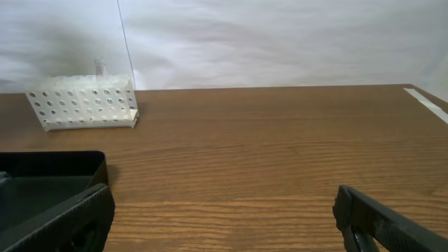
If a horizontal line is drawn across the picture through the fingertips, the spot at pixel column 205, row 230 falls below it.
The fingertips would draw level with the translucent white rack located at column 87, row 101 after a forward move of 33.6 centimetres.
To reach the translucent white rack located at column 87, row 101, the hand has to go left.
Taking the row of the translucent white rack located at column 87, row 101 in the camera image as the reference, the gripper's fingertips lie below it.
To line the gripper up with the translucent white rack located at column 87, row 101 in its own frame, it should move 26.9 centimetres to the left and 9.0 centimetres down.
